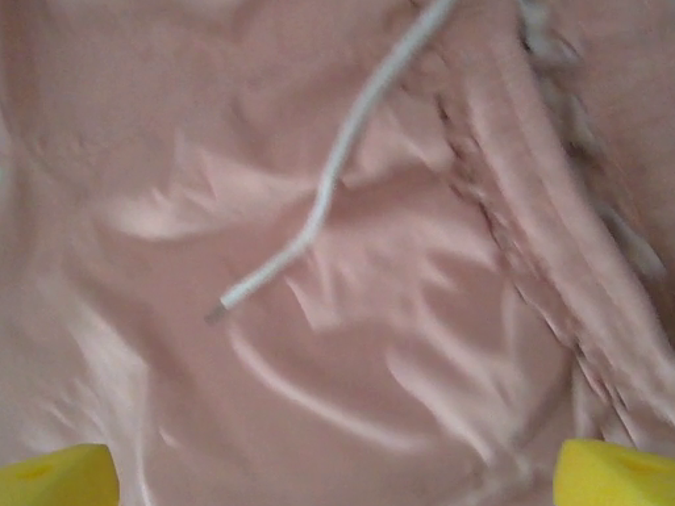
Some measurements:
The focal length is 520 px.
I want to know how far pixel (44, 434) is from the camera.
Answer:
35.4 centimeters.
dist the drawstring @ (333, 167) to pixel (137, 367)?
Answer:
17.5 centimeters.
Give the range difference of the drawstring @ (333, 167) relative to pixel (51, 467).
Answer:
16.8 centimeters.
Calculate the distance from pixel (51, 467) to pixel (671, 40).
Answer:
22.1 centimeters.
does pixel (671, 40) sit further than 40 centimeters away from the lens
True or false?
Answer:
False.
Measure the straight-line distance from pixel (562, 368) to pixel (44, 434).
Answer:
34.4 centimeters.
